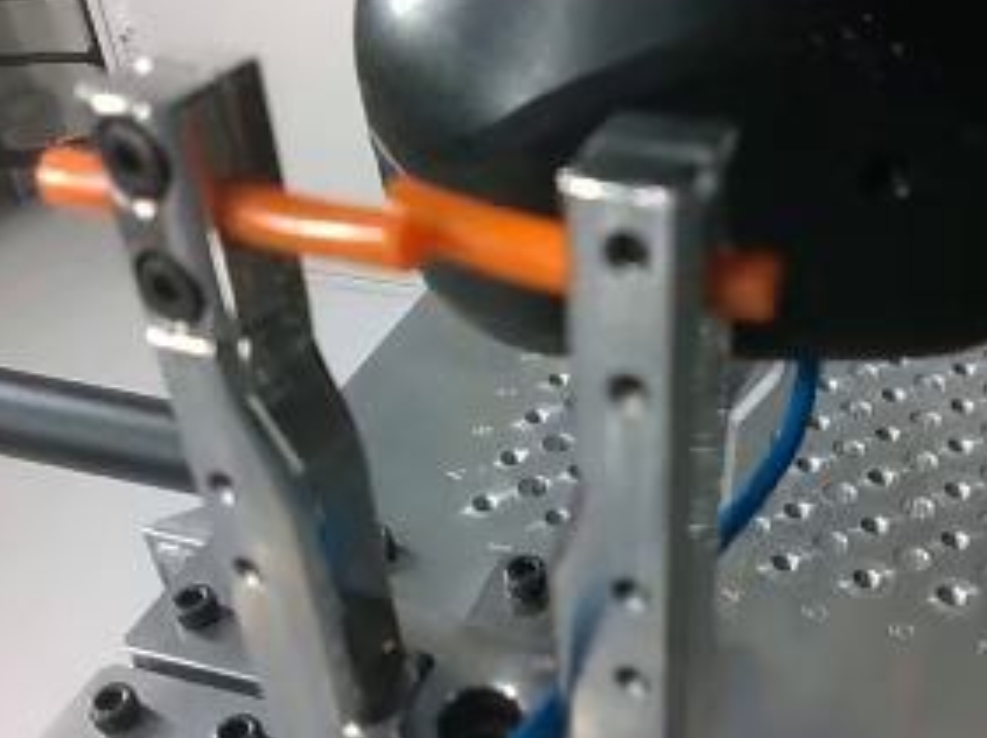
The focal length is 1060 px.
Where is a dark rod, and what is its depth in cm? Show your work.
Location: (19, 410)
Edges: (28, 460), (45, 375)
Apparent size = sqrt((45 - 28)^2 + (460 - 375)^2) = 87 px
Actual size: about 3.0 cm
Depth = focal length * actual size / apparent size = 1060 * 3.0 / 87 = 36.6 cm
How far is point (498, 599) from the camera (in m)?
0.250
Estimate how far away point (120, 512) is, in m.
1.359
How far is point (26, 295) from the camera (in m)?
1.741
